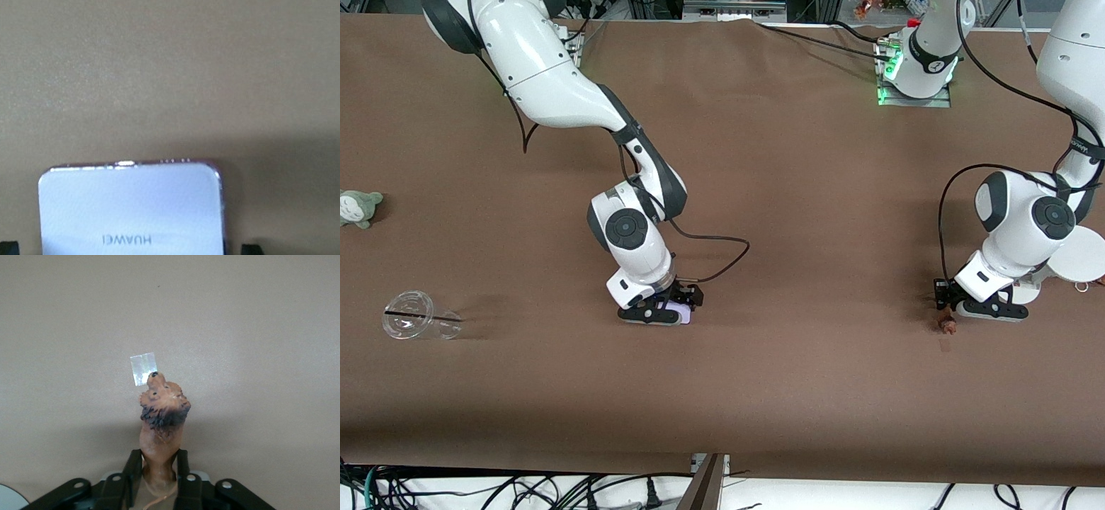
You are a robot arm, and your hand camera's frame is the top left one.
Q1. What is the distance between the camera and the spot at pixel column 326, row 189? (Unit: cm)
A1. Estimated at 15.5 cm.

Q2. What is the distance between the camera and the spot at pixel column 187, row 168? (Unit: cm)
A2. Estimated at 14.4 cm.

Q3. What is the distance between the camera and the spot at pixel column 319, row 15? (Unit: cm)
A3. Estimated at 15.5 cm.

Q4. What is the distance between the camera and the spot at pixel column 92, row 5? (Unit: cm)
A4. Estimated at 16.4 cm.

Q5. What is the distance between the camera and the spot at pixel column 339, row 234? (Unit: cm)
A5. Estimated at 15.5 cm.

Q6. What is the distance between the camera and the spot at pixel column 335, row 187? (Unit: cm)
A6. Estimated at 15.5 cm.

